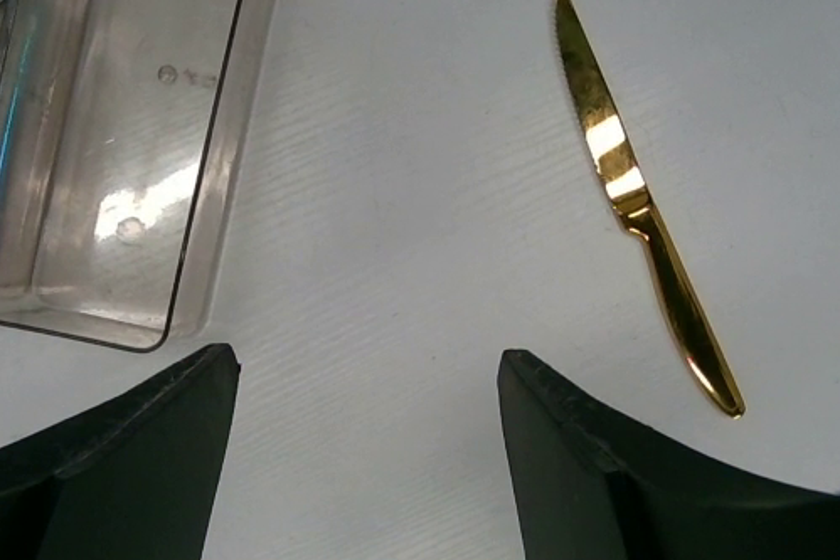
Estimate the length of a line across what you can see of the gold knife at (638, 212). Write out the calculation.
Physical size ≈ 19.8 cm
Edge pixels: (555, 20), (724, 411)
Size in the image = √((724 - 555)² + (411 - 20)²) = 426 px
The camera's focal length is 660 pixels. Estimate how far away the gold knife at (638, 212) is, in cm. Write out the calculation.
Depth = focal length · physical size / size in the image = 660 · 19.8 / 426 = 30.7 cm
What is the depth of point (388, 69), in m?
0.30
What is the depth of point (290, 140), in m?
0.29
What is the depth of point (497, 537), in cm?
30.2
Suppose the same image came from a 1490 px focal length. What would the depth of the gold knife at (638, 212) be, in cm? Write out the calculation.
Depth = focal length · physical size / size in the image = 1490 · 19.8 / 426 = 69.3 cm
